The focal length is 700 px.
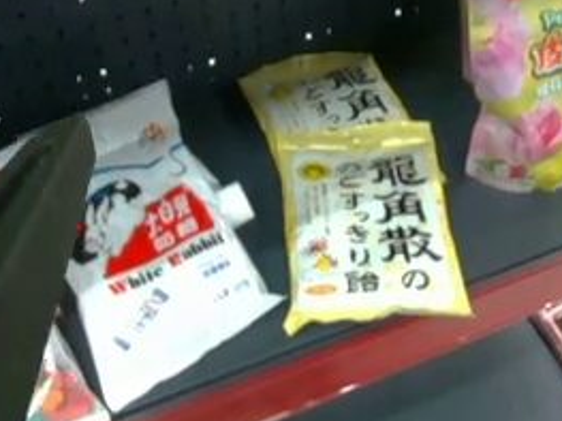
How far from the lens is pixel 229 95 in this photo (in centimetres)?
65.9

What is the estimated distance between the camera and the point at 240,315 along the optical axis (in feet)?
1.619

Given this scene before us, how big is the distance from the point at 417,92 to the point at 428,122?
0.204 feet

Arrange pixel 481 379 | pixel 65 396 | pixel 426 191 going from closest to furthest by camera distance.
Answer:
pixel 65 396, pixel 426 191, pixel 481 379

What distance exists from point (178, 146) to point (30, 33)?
14.8cm

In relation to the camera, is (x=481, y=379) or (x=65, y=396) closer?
(x=65, y=396)

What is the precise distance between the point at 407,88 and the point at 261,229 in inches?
8.38

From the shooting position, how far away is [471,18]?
1.580ft

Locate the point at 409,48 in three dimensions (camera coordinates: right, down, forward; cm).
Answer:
(12.7, -16.2, 69.1)

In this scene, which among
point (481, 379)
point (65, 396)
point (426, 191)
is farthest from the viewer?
point (481, 379)

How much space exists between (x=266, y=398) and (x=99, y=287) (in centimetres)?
13.7

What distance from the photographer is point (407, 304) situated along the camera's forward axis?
1.591 feet

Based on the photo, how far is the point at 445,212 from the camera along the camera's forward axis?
1.770ft

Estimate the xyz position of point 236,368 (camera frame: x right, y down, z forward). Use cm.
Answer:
(-3.1, 10.7, 48.4)

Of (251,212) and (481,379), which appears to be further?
(481,379)

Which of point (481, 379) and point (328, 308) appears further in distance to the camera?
point (481, 379)

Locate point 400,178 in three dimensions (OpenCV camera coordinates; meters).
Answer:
(0.094, -0.025, 0.555)

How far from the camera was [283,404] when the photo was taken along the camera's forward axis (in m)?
0.502

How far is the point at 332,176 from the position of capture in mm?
560

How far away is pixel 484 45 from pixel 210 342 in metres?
0.282

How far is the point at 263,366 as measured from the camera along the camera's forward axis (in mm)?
486

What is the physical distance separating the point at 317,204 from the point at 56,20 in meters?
0.252

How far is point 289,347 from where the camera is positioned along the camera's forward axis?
48.9 cm
